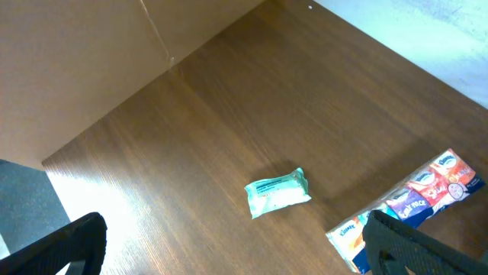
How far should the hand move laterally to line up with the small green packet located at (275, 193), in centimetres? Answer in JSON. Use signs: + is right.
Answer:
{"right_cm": 5.6}
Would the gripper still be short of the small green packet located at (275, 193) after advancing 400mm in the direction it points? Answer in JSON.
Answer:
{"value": false}
